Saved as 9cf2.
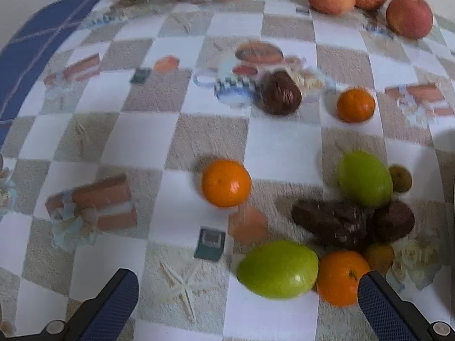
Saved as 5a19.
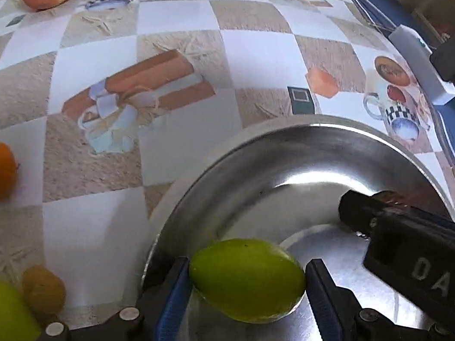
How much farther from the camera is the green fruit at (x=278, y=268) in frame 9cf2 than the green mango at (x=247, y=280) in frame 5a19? 5.2 centimeters
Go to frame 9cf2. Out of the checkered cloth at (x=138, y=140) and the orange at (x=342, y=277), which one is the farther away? the checkered cloth
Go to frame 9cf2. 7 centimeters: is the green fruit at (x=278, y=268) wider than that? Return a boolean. false
